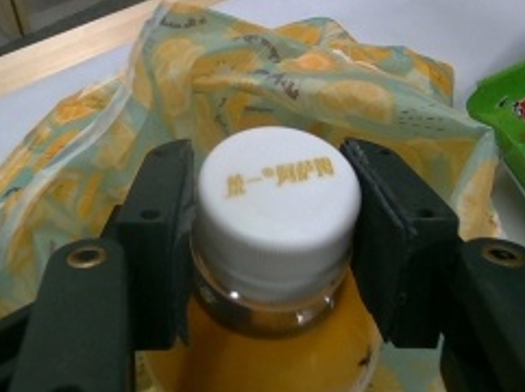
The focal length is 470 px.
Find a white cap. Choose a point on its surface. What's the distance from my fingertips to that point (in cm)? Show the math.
Where the fingertips would meet: pixel (263, 179), depth: about 11.4 cm
White cap: pixel (279, 192), depth: about 8.6 cm
Forward = object depth - fingertip depth = 8.6 - 11.4 = -2.8 cm
Right of the fingertips: about 0.1 cm
Down from the fingertips: about 0.1 cm
Total distance = sqrt(forward^2 + right^2 + down^2) = sqrt((-2.8)^2 + 0.1^2 + 0.1^2) = 2.8 cm
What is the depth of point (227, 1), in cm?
45.1
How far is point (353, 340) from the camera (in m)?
0.092
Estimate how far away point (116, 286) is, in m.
0.064
